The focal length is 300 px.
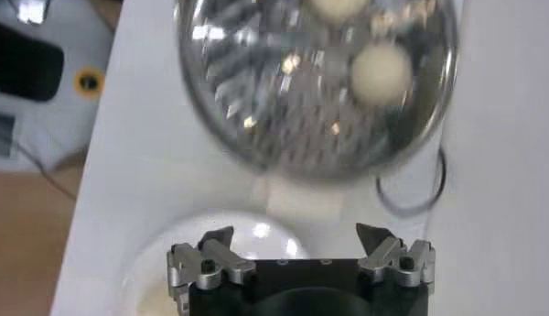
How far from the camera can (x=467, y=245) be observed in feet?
1.657

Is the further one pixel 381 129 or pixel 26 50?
pixel 26 50

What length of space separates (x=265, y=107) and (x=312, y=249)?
28.5 cm

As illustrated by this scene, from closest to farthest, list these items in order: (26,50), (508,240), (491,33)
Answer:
1. (508,240)
2. (491,33)
3. (26,50)

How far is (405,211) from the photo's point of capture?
0.562 m

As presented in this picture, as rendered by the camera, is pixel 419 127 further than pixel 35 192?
No

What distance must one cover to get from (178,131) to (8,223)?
3.298 ft

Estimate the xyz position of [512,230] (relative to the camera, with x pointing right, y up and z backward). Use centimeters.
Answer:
(36.1, -10.9, -44.0)

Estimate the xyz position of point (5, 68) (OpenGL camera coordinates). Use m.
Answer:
(-0.698, 0.233, -0.802)

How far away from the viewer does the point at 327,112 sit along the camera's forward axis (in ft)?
1.194

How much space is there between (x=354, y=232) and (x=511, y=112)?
1.082 ft

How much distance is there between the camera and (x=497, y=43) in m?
0.536

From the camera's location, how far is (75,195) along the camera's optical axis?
1103 millimetres

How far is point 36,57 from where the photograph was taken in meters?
0.828

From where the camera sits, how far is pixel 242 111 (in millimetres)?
337

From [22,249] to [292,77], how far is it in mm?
1217

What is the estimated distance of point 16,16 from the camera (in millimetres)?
821

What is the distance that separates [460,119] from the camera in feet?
1.891

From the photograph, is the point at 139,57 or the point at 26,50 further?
the point at 26,50

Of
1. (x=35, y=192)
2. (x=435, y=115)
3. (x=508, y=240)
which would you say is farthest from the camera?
(x=35, y=192)

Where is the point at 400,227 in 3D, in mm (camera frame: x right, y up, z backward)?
(238, -131, -559)

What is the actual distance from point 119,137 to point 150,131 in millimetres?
44

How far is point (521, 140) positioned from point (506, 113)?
0.191 ft
